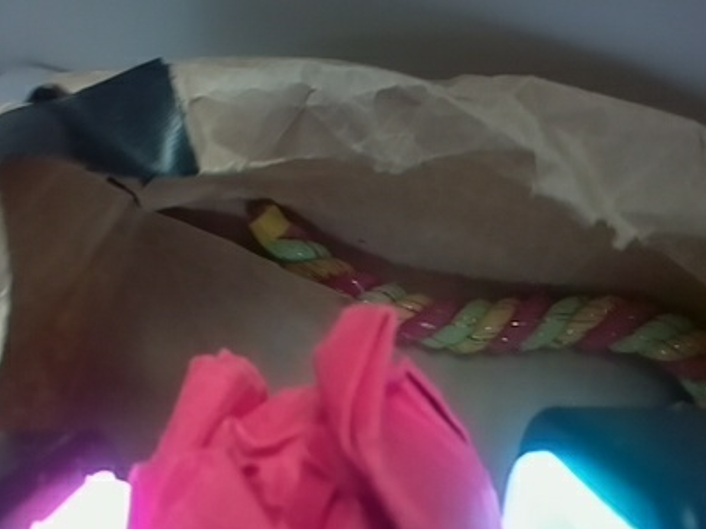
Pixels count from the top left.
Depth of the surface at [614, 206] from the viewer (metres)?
Approx. 0.119 metres.
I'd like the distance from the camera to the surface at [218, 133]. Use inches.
Approx. 3.9 inches.
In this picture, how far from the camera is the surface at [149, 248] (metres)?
Approx. 0.208 metres.
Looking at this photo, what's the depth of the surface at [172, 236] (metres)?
Approx. 0.207 metres.
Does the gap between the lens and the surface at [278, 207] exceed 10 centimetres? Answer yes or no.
Yes.
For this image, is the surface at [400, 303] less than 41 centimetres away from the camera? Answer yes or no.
Yes.
